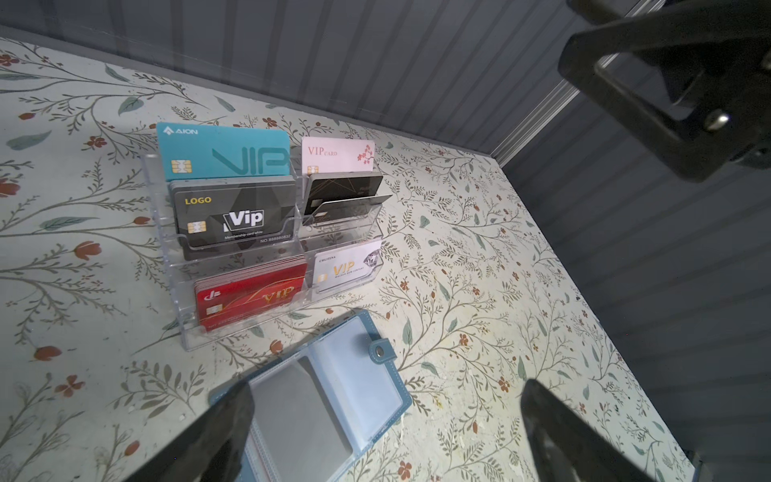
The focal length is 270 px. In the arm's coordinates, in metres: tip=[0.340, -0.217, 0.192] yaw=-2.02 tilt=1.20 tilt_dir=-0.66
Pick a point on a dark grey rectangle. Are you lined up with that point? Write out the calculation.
Dark grey rectangle: at (300, 416)
Going straight down, the gripper lands at: (280, 443)
Gap right in the image ≈ 0.011 m
Gap up in the image ≈ 0.018 m
Image right, in the arm's axes = (cos(yaw), sin(yaw)) = (cos(-2.02), sin(-2.02)) = (-0.434, -0.901)
Image up, in the arm's axes = (-sin(yaw), cos(yaw)) = (0.901, -0.434)
Move = gap right · image right + gap up · image up = 0.011 · (-0.434, -0.901) + 0.018 · (0.901, -0.434) = (0.011, -0.018) m
Target = tip + move = (0.340, -0.217) + (0.011, -0.018) = (0.351, -0.235) m
Length of the move = √(0.011² + (-0.018)²) = 0.021 m
Lined up (within 0.02 m)? 0.021 ≥ 0.02, so no
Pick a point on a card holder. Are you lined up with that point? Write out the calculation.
Card holder: at (358, 376)
Going straight down, the gripper lands at: (280, 443)
Gap right in the image ≈ 0.062 m
Gap up in the image ≈ 0.052 m
Image right, in the arm's axes = (cos(yaw), sin(yaw)) = (cos(-2.02), sin(-2.02)) = (-0.434, -0.901)
Image up, in the arm's axes = (-sin(yaw), cos(yaw)) = (0.901, -0.434)
Move = gap right · image right + gap up · image up = 0.062 · (-0.434, -0.901) + 0.052 · (0.901, -0.434) = (0.020, -0.078) m
Target = tip + move = (0.340, -0.217) + (0.020, -0.078) = (0.360, -0.295) m
Length of the move = √(0.020² + (-0.078)²) = 0.081 m
Lined up (within 0.02 m)? 0.081 ≥ 0.02, so no
